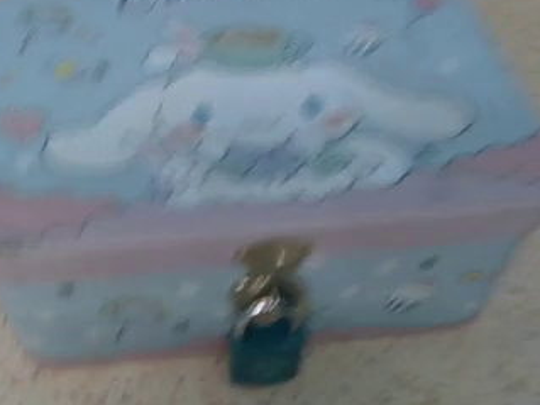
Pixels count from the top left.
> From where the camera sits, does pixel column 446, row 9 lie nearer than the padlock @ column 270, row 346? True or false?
False
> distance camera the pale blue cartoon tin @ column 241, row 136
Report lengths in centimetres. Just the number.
20.1
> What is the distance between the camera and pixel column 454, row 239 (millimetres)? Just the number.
202
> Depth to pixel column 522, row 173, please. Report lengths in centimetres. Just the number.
19.8
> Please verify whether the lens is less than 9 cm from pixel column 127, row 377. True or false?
False
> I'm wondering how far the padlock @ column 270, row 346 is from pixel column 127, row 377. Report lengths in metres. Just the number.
0.054
